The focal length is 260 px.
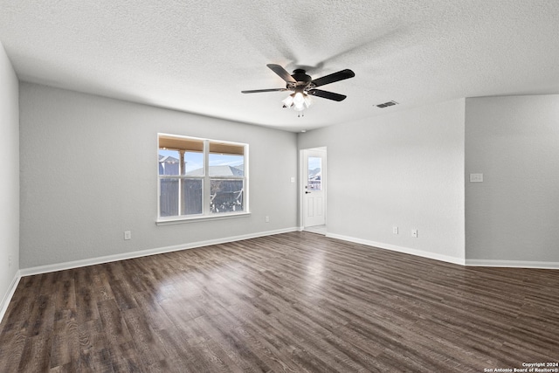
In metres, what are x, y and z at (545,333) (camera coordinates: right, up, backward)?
(2.14, -1.18, -2.06)

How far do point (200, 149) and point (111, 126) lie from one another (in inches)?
60.7

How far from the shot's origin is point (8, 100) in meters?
2.72

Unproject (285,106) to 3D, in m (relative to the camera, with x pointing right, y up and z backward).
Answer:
(0.07, 1.02, -3.27)

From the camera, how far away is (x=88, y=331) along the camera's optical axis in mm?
2096

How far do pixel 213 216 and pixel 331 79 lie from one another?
3.62 metres

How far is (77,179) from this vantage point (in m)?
3.74

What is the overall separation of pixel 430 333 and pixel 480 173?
9.63 ft

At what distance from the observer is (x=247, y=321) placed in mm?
2242

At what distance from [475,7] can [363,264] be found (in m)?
3.19

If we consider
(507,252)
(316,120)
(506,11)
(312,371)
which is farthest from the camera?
(316,120)

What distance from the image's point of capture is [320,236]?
590cm

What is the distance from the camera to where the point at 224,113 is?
15.7 ft

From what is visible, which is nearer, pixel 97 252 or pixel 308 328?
pixel 308 328

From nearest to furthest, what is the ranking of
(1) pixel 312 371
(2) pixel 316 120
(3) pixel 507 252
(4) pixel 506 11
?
(1) pixel 312 371, (4) pixel 506 11, (3) pixel 507 252, (2) pixel 316 120

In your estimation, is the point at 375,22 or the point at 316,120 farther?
the point at 316,120

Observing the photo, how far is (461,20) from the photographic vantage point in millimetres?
2062

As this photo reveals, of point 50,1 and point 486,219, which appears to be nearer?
point 50,1

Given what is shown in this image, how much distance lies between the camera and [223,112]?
15.5 ft

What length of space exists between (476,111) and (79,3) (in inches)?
192

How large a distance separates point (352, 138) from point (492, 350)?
13.7ft

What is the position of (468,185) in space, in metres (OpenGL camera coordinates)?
(2.89, 0.01, -3.91)

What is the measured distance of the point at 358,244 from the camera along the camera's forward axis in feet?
17.0
